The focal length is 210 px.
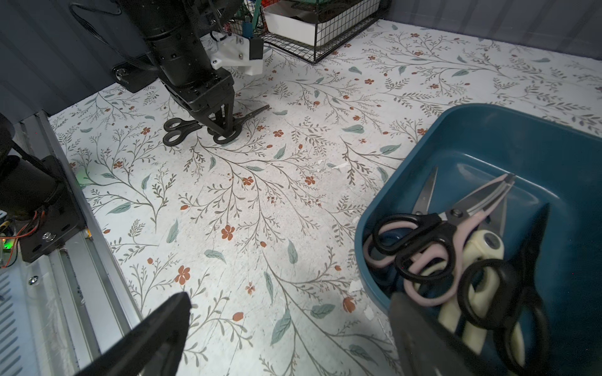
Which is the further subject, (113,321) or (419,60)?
(419,60)

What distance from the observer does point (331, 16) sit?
0.453 meters

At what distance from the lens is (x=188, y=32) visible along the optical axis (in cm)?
22.7

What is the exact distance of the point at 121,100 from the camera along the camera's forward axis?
463mm

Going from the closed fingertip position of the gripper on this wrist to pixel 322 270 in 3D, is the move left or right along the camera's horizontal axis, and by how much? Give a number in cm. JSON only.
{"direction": "right", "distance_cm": 3.2}

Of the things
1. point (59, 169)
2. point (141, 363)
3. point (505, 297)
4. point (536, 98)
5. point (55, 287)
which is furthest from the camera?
point (59, 169)

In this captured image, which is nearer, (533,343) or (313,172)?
(533,343)

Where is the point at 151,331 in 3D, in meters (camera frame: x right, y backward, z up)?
(-0.049, -0.073, -0.048)

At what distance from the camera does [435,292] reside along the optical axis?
193 millimetres

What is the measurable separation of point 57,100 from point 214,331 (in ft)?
2.008

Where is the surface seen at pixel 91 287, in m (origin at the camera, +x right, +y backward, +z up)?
(-0.233, -0.246, -0.113)

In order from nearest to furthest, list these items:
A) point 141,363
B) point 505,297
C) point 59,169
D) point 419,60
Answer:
1. point 141,363
2. point 505,297
3. point 59,169
4. point 419,60

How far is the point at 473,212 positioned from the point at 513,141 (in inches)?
3.88

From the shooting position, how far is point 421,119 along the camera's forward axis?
0.328m

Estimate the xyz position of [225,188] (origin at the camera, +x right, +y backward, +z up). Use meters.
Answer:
(-0.094, -0.301, -0.006)

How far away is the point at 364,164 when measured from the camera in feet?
0.969

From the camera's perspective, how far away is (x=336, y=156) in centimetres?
31.0

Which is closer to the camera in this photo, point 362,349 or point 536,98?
point 362,349

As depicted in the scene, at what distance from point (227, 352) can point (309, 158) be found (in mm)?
233

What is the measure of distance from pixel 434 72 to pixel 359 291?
1.283 ft

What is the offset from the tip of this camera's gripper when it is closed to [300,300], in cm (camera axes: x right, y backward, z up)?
(0.8, -11.9, -6.0)

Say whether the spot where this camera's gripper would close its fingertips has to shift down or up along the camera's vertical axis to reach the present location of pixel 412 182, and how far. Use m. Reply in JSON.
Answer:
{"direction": "up", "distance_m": 0.052}

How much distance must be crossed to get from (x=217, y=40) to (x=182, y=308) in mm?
300

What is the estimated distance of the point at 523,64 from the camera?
36.9cm

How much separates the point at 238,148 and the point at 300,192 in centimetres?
13.1

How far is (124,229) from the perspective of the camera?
0.928ft

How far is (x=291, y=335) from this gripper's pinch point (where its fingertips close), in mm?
133
